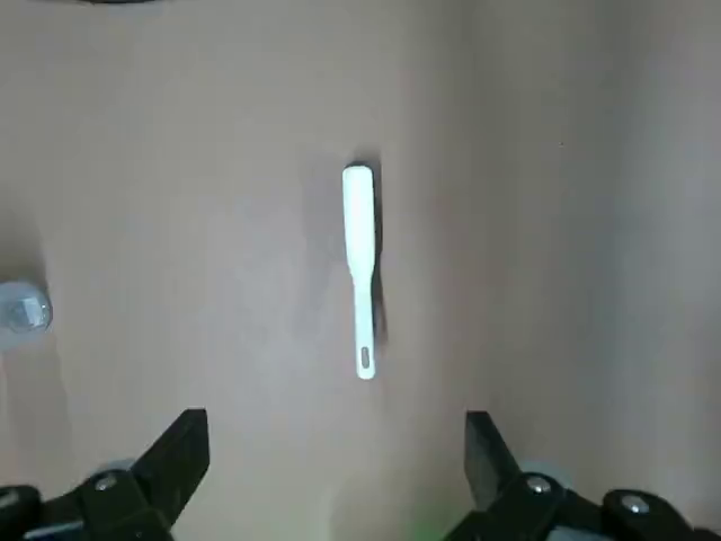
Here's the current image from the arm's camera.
### How far does the white brush seen at 361,259 lie from the point of view of this shot (m)? A rough figure will do. Tell me briefly.
0.58 m, roughly.

### How far from the camera would you say the blue cap seen at 21,311 is (m)? A rough figure will do. Tell me briefly.
About 0.63 m from the camera.

### In this picture, how far from the camera is the spot at 681,259 (m)? A rough figure will do. Tell me briefly.
Around 0.62 m.

### For this image, determine the depth of the spot at 27,349. I need it in m. A rough figure will do. Tell me briefly.
Estimated at 0.66 m.

